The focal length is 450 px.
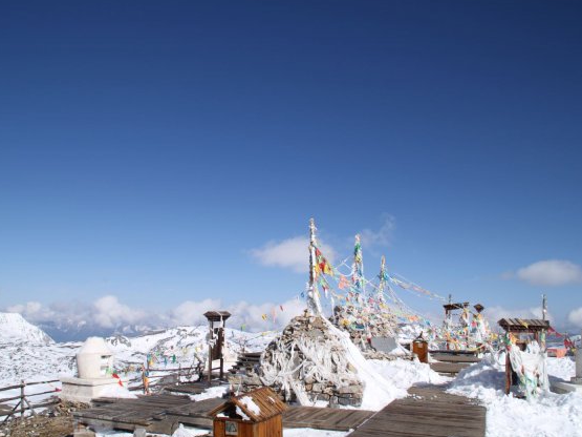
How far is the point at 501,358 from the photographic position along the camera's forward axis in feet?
66.7

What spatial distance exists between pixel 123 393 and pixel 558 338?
74.0ft

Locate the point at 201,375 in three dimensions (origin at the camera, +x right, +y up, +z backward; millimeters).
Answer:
(-5179, -9167, -26243)

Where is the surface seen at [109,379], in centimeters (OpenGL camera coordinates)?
(-848, -757, -2116)

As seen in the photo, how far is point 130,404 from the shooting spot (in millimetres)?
17601

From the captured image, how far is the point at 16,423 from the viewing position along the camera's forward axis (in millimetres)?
18638

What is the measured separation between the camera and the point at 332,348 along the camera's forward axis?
18.8 m

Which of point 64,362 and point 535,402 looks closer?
point 535,402

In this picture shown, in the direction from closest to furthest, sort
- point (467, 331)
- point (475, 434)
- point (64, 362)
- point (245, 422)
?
point (245, 422) → point (475, 434) → point (467, 331) → point (64, 362)

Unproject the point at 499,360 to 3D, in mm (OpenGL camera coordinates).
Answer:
(9406, -6439, -20186)

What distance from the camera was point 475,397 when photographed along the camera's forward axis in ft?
57.1

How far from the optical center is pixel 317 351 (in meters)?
18.6

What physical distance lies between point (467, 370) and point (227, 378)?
12.3m

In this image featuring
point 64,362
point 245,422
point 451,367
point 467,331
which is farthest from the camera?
point 64,362

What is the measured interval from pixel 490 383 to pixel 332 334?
6.81m

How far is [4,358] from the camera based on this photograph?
7151 cm

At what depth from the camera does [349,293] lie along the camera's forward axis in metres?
29.0

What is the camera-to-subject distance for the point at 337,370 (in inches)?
711

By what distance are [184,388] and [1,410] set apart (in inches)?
397

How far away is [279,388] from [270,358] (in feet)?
5.15

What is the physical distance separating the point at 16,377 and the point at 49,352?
2728 cm

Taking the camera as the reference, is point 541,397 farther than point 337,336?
No

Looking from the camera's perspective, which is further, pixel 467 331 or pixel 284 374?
pixel 467 331
